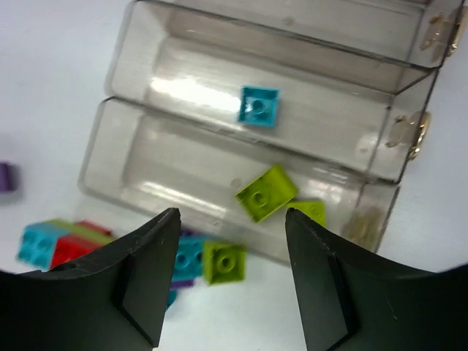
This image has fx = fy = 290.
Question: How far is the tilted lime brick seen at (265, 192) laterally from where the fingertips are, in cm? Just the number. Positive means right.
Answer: +2.9

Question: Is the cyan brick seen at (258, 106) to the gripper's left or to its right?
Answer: right

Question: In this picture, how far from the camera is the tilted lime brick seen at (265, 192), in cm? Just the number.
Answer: 24.6

